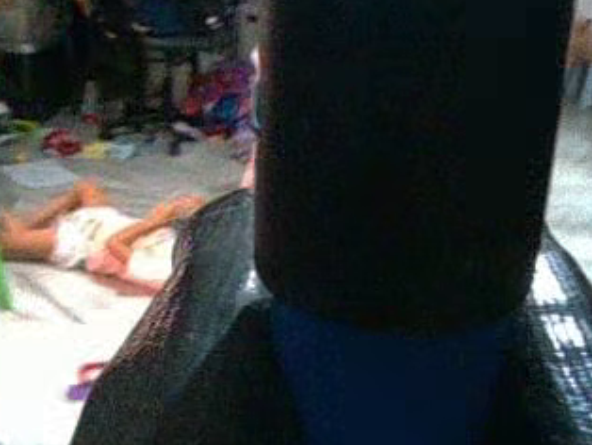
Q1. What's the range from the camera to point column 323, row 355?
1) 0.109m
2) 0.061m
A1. 2

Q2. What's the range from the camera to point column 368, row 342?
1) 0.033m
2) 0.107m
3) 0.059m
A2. 3

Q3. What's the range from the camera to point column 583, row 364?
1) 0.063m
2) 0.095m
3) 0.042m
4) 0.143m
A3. 1

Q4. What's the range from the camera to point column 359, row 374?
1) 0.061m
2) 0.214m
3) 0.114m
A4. 1

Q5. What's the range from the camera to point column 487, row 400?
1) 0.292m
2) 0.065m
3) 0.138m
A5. 2

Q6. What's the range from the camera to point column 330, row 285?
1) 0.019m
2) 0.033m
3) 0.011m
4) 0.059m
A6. 4

